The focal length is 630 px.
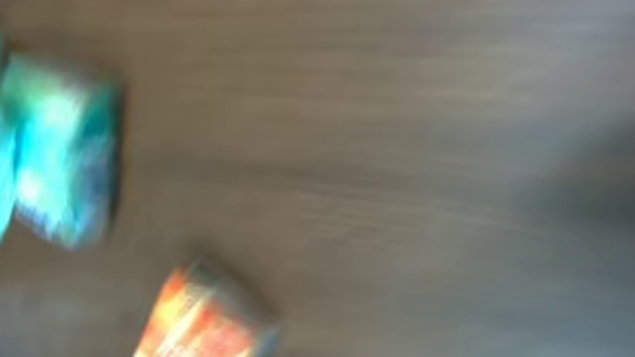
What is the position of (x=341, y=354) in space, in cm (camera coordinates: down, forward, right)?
(7.7, 27.3, 1.0)

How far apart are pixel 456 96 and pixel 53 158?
0.179 metres

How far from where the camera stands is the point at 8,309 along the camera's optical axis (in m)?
0.386

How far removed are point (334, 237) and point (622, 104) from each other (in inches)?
4.57

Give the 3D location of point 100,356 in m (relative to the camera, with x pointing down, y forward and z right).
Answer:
(0.102, 0.353, -0.126)

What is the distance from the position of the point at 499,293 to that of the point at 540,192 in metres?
0.041

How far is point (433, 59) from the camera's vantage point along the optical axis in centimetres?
22.6

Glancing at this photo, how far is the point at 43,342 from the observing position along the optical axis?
376 mm

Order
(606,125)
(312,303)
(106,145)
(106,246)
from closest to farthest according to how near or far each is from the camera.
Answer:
(606,125) → (312,303) → (106,145) → (106,246)

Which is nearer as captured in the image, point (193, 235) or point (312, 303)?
point (312, 303)

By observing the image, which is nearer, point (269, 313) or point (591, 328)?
point (591, 328)

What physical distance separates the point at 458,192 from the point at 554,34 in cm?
6.1

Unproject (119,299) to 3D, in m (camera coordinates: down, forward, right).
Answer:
(0.065, 0.333, -0.107)

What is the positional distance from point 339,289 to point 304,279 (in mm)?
17

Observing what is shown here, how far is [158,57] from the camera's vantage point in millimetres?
283

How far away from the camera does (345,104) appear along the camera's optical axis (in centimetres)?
24.6

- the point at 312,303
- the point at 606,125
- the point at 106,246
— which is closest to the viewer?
the point at 606,125

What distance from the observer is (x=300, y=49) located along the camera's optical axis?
0.250m

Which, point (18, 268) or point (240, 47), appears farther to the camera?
point (18, 268)

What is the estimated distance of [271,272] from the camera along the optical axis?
28.1 centimetres

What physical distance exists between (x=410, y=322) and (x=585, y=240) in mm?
75

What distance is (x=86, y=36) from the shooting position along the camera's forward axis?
30.0 cm

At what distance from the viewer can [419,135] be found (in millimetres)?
235
